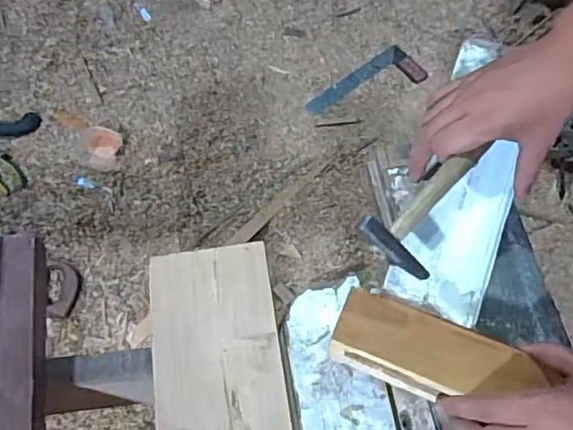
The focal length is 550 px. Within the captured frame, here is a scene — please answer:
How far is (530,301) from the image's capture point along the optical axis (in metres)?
0.537

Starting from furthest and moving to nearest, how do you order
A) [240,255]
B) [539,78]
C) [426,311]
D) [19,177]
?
[19,177] → [240,255] → [426,311] → [539,78]

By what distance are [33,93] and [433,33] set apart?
1.024m

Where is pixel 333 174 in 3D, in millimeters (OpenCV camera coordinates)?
(106, -92, 1241)

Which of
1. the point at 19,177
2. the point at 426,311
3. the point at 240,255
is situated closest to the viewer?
the point at 426,311

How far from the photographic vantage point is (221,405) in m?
0.503

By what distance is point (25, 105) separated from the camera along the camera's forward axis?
1.342m

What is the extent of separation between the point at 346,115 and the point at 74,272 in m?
0.704

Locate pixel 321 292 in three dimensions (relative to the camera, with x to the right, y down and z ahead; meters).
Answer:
(0.036, 0.079, 0.565)

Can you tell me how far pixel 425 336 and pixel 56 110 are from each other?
45.05 inches

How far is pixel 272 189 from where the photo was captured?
1222 mm

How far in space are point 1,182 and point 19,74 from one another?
1.089 feet

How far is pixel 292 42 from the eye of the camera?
144.1 cm

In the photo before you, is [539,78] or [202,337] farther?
[202,337]

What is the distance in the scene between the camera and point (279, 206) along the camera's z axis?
1.197 metres

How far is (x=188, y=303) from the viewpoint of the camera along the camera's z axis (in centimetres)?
54.5

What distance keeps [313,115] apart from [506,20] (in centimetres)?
61.8

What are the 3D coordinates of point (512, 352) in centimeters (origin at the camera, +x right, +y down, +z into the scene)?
(19.2, 11.7, 46.4)

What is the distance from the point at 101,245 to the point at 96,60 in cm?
51.3

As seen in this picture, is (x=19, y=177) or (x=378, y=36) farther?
(x=378, y=36)

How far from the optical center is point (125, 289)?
3.701 feet

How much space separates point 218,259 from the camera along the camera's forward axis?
56.6 cm

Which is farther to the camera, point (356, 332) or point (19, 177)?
point (19, 177)
